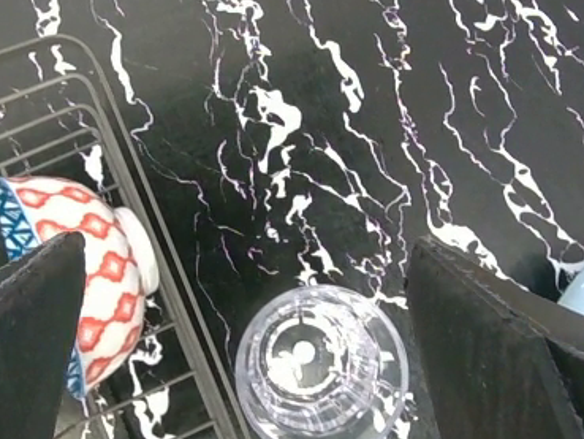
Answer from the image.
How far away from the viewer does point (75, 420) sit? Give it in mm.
379 mm from the camera.
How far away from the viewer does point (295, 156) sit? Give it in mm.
411 mm from the camera.
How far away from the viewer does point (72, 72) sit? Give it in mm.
403 mm from the camera.
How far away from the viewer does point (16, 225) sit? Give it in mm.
264 mm from the camera.
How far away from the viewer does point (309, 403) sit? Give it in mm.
388 mm from the camera.
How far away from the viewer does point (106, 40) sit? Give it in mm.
408 mm from the camera.
